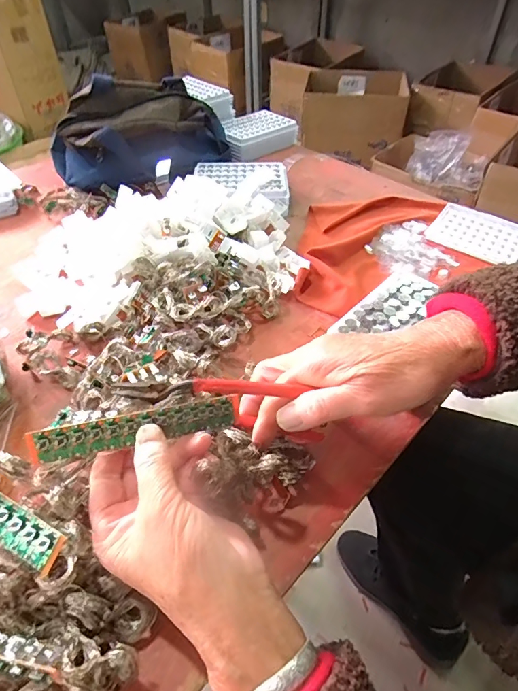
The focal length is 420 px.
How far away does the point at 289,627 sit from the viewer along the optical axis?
21.9cm

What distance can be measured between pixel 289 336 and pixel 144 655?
265mm

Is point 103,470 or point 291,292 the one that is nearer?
point 103,470

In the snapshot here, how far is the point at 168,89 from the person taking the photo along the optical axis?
615 mm

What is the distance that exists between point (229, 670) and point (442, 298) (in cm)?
25.4

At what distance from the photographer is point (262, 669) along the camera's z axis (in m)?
0.195

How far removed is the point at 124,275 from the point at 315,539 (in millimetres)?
313

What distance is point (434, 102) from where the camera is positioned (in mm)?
1482

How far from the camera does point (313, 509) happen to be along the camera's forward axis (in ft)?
0.977

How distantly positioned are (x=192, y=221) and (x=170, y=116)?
0.220m

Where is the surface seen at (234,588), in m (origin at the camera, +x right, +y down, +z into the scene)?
(-0.012, 0.120, 0.207)

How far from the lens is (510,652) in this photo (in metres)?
0.324

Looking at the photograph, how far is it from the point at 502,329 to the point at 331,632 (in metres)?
0.659

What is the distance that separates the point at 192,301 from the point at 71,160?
0.337 metres

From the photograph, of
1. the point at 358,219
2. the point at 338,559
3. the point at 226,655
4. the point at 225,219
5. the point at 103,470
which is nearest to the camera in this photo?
the point at 226,655

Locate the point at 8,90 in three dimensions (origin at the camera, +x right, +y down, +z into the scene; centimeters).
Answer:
(-103.5, -105.5, 173.5)

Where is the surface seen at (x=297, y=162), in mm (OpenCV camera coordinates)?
(60, -284, 653)

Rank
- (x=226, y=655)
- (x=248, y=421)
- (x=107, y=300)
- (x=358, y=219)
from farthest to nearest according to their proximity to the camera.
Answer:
1. (x=358, y=219)
2. (x=107, y=300)
3. (x=248, y=421)
4. (x=226, y=655)

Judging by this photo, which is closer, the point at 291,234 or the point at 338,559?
the point at 291,234

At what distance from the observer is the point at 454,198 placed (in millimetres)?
1277

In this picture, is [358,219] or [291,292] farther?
[358,219]

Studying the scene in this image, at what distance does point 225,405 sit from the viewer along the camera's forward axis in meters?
0.272

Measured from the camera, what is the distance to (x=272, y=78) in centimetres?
171.3
